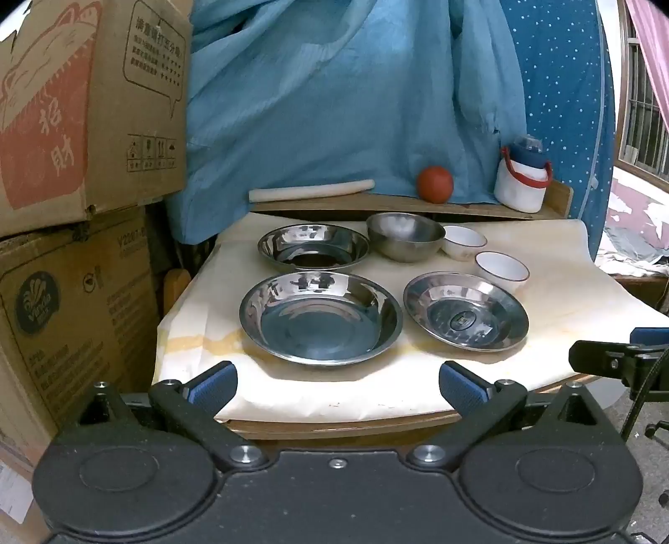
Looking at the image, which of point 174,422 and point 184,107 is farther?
point 184,107

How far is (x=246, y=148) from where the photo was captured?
35.5 centimetres

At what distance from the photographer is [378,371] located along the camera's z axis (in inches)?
10.81

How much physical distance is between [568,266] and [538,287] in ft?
0.479

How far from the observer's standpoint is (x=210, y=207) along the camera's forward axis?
376 millimetres

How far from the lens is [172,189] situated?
26.0 centimetres

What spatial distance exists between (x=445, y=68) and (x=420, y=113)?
0.101 m

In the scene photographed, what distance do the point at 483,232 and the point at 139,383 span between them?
1.970ft

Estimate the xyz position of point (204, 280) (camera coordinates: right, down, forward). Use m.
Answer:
(-0.154, -0.016, 0.354)

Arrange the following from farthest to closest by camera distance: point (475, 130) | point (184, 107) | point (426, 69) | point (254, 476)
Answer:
point (475, 130) > point (426, 69) > point (184, 107) > point (254, 476)

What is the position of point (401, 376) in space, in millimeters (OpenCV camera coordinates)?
(61, 74, 270)

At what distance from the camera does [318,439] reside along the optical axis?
0.233 metres

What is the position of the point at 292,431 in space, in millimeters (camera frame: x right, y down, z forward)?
(-32, 109, 231)

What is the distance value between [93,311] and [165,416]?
0.195 m

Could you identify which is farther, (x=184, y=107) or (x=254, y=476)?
(x=184, y=107)

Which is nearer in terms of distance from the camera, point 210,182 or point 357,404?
point 357,404

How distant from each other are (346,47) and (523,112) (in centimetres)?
37.8

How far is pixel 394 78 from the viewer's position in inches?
17.85

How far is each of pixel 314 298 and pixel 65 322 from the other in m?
0.251

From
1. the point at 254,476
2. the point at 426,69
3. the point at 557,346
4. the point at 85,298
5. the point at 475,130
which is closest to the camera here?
the point at 254,476

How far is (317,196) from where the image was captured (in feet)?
1.651

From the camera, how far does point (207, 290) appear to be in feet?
1.107

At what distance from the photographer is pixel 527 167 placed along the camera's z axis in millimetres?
477
